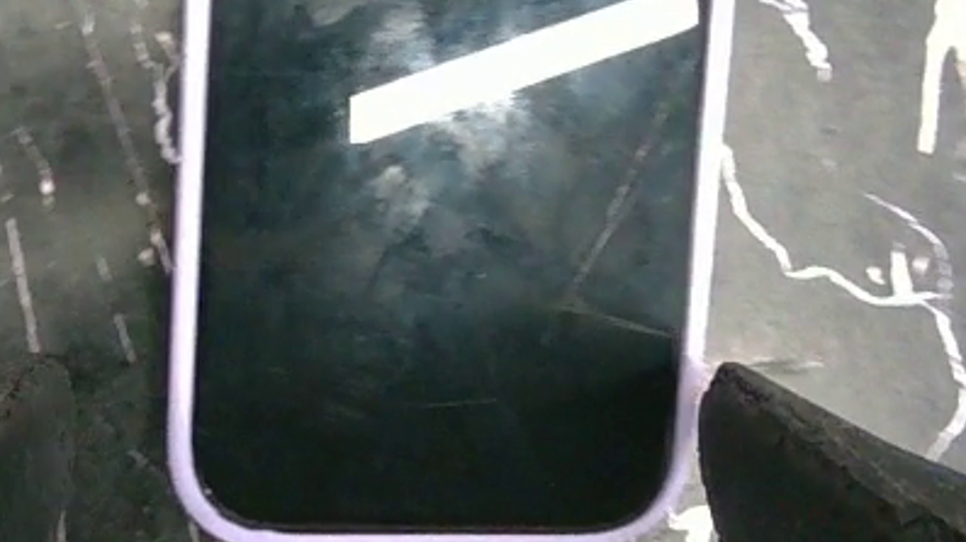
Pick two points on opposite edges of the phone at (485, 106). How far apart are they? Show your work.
Actual span ≈ 8.1 cm
Endpoints: (180, 97), (720, 114)
Span in pixels = sqrt((720 - 180)^2 + (114 - 97)^2) = 540 px
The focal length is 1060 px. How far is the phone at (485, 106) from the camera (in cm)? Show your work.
Distance = focal length * actual span / span in pixels = 1060 * 8.1 / 540 = 15.9 cm
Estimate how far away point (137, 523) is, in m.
0.154
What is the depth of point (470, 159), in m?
0.156
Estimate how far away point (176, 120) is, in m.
0.150
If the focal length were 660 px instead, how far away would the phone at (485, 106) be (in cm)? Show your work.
Distance = focal length * actual span / span in pixels = 660 * 8.1 / 540 = 9.9 cm
